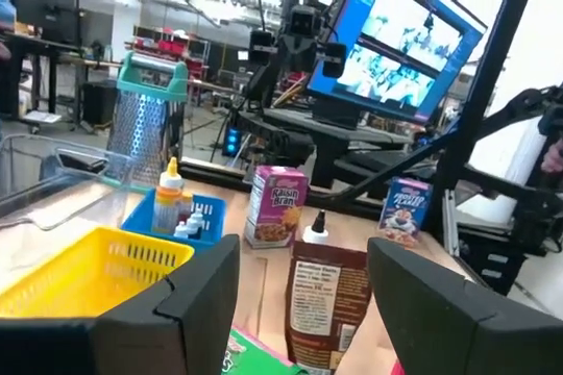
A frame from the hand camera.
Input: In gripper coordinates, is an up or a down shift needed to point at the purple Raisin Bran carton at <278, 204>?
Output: Down.
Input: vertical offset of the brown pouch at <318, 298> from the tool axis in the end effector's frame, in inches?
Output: 5 in down.
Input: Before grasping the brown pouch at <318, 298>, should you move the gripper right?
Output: Yes.
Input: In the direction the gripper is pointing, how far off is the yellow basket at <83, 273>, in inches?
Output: 8 in.
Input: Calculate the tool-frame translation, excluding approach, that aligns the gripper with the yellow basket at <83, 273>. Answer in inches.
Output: 8 in to the left, then 6 in down.
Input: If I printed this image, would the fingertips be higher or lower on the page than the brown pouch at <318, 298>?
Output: Higher.
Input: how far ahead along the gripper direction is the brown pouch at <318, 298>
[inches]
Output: 6 in.
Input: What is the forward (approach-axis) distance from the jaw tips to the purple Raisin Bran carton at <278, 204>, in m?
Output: 0.40 m.
